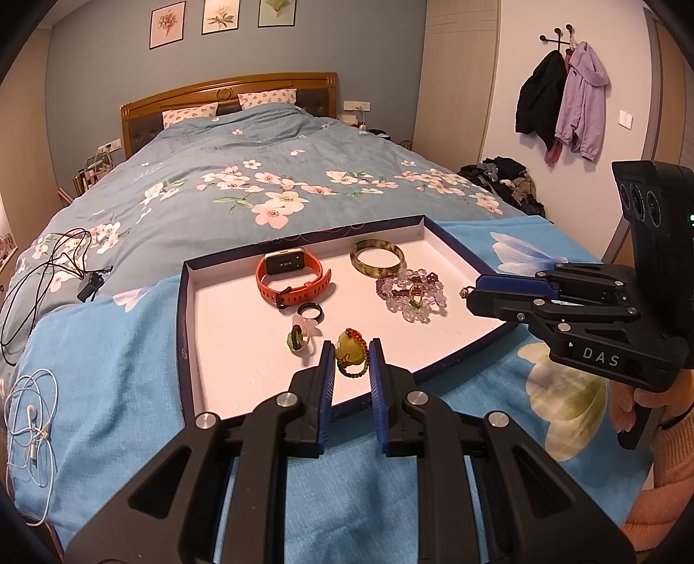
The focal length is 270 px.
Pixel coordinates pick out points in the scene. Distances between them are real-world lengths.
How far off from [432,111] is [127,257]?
251.9 centimetres

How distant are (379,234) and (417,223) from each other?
0.059 m

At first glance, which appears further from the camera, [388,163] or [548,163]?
[548,163]

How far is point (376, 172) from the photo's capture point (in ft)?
2.839

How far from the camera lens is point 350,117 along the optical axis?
207.1 cm

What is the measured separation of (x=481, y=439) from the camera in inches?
2.45

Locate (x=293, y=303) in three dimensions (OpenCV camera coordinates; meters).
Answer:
(-0.051, 0.021, 0.238)

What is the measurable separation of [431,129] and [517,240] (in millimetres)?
2248

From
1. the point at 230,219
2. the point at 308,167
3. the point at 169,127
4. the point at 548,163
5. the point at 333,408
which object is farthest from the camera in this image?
the point at 169,127

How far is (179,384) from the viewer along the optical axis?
0.452 ft

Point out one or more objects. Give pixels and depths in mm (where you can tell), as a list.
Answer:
- bead cord (350, 349)
- orange watch (292, 278): 271 mm
- shallow white tray (226, 330): 213 mm
- black ring (310, 311)
- amber bangle (376, 257)

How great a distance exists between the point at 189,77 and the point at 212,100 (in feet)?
1.085

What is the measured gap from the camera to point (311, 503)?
0.117m

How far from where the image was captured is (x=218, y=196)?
1.647 ft

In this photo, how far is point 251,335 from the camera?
212mm

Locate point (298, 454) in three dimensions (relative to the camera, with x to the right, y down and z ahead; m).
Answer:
(-0.016, 0.053, 0.067)

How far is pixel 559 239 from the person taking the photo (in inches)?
16.12

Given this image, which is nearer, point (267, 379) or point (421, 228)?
point (267, 379)
